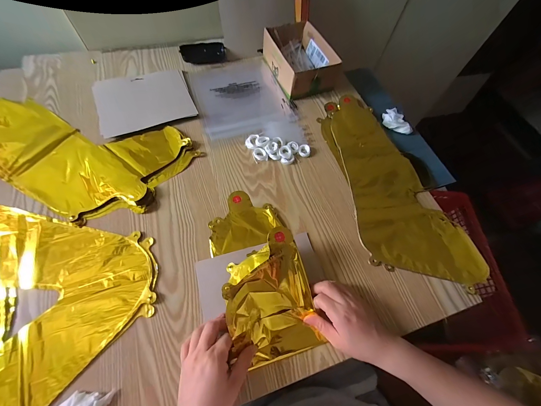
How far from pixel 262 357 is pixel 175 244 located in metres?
0.218

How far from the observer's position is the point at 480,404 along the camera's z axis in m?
0.279

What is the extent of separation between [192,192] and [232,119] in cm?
20.7

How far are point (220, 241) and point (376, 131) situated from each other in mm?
425

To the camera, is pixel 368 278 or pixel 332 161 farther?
pixel 332 161

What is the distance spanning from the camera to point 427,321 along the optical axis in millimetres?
362

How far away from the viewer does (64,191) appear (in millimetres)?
424

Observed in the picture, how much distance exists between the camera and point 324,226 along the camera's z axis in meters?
0.426

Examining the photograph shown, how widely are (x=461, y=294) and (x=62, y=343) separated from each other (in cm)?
59.9

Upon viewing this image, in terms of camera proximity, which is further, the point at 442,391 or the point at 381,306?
the point at 381,306

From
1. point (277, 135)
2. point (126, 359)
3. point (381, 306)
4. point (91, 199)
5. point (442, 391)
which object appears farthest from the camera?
point (277, 135)

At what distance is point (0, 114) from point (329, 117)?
710mm

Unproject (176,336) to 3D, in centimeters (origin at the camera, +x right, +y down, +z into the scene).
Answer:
(-13.3, 18.9, 33.5)

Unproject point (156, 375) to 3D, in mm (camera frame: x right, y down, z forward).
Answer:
(-151, 229, 313)

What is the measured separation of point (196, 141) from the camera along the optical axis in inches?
19.79

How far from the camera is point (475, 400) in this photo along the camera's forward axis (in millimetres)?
281

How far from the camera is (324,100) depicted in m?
0.585

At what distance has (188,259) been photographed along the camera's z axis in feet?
1.262

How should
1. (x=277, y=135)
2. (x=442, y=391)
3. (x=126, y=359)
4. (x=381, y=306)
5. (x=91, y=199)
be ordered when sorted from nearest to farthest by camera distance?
(x=442, y=391) < (x=126, y=359) < (x=381, y=306) < (x=91, y=199) < (x=277, y=135)

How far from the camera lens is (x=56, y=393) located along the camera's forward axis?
0.972 ft

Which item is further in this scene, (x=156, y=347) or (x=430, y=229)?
(x=430, y=229)

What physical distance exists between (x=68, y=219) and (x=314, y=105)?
55.2 cm

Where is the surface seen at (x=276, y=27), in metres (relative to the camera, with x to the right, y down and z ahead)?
(0.016, -0.453, 0.608)
